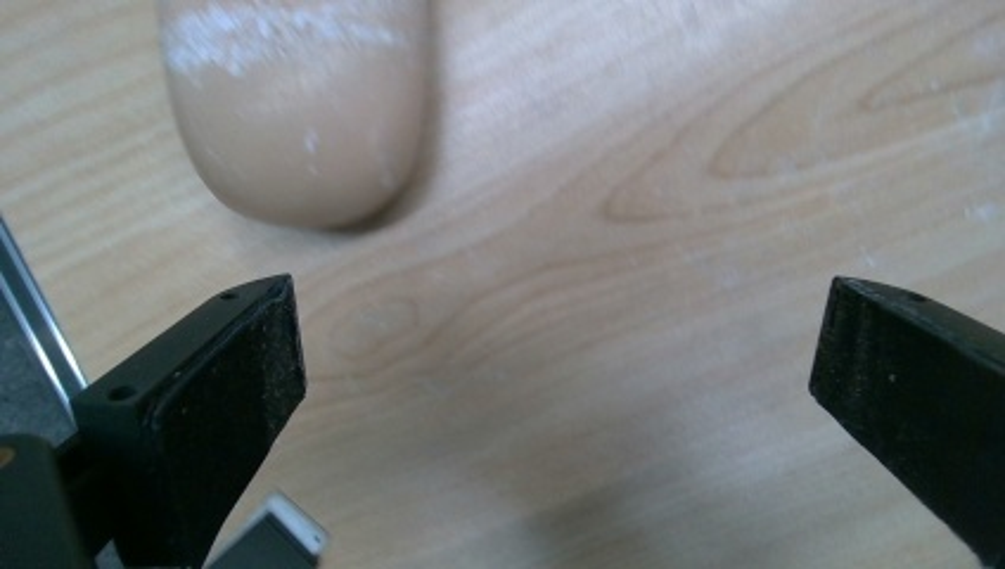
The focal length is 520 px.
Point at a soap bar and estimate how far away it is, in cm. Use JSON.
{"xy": [295, 107], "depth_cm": 10.3}
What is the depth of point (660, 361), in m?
0.131
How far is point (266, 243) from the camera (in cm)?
13.3
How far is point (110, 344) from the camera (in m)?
0.138
